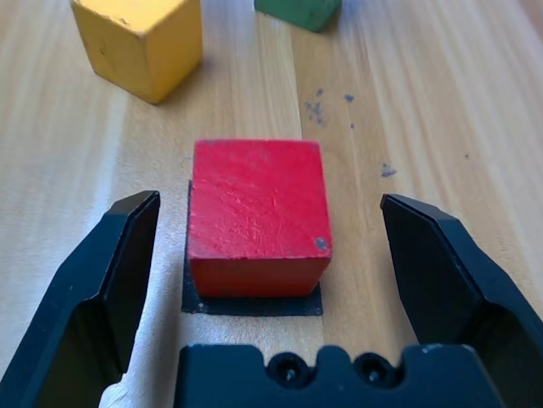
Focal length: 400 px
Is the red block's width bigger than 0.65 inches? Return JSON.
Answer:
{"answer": true}
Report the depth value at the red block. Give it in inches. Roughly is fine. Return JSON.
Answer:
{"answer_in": 4}
